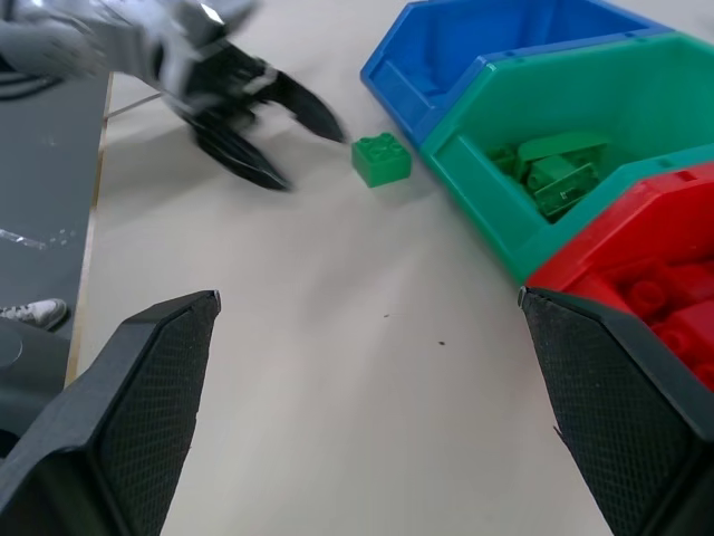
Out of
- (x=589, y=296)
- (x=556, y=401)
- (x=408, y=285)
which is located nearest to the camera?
(x=556, y=401)

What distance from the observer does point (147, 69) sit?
292mm

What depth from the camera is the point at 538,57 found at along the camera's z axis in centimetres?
25.8

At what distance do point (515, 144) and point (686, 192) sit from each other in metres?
0.128

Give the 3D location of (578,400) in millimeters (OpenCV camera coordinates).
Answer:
(41, 24, 79)

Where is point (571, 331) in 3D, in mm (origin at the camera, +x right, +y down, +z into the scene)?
(41, 12, 82)

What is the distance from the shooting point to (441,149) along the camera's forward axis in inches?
10.80

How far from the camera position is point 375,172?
302 mm

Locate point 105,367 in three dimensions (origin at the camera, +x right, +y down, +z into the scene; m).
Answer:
(-0.036, 0.015, 0.064)

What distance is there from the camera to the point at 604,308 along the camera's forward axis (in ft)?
0.260

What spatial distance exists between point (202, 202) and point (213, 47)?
101 millimetres

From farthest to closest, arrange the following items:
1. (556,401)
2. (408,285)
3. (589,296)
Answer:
(408,285), (589,296), (556,401)

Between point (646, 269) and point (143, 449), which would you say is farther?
point (646, 269)

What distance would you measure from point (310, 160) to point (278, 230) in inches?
3.26

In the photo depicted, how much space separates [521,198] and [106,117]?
0.370 meters

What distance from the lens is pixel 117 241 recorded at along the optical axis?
0.932ft

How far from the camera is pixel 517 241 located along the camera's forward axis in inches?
8.81

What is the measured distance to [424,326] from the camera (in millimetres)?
230

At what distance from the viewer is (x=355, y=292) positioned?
0.249 m

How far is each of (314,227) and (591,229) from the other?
16.3cm

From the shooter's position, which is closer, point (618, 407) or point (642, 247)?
point (618, 407)

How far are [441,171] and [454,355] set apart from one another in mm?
117

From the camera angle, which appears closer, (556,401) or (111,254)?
(556,401)
